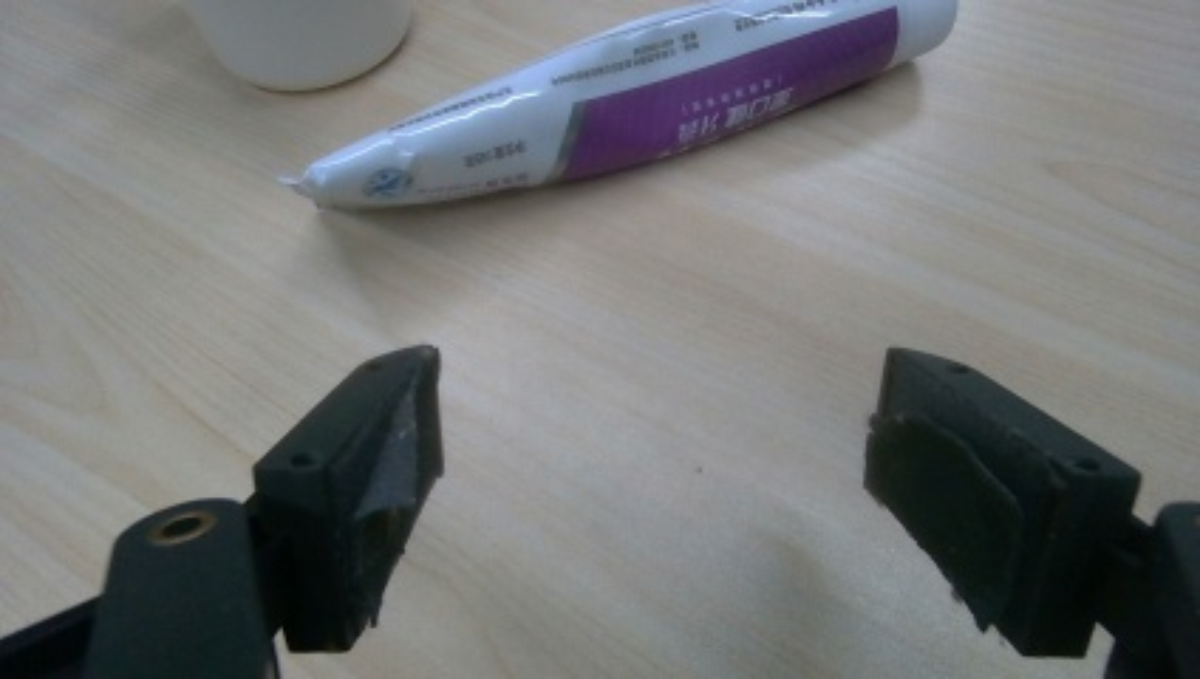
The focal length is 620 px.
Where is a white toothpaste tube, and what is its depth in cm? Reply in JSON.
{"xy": [697, 72], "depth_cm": 16.8}
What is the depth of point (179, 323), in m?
0.16
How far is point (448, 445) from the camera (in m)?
0.14
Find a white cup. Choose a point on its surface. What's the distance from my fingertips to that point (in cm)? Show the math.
Where the fingertips would meet: at (647, 375), depth ≈ 11.2 cm
White cup: at (290, 43), depth ≈ 19.4 cm
Ahead = object depth − fingertip depth = 19.4 − 11.2 = 8.2 cm
Right of the fingertips ≈ -10.7 cm
Down from the fingertips ≈ -10.0 cm
Distance = √(ahead² + right² + down²) = √(8.2² + (-10.7)² + (-10.0)²) = 16.8 cm
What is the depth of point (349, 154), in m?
0.15
